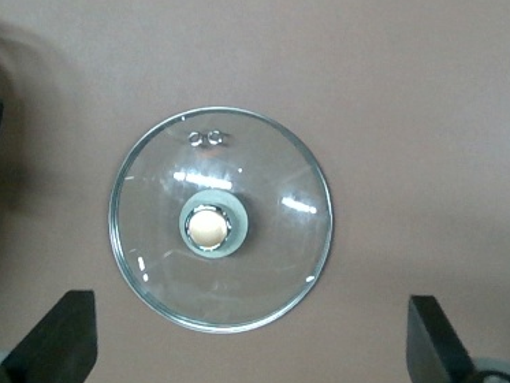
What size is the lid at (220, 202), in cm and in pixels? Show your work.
Real size ≈ 24.3 cm
Endpoints: (220, 107), (220, 333)
Size in the image = 333 - 107 = 226 px
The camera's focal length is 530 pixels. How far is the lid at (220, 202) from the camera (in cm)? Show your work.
Depth = focal length · real size / size in the image = 530 · 24.3 / 226 = 57.0 cm
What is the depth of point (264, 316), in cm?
56.6
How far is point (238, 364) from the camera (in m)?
0.57
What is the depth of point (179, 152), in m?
0.57
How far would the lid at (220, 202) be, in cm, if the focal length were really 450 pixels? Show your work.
Depth = focal length · real size / size in the image = 450 · 24.3 / 226 = 48.4 cm
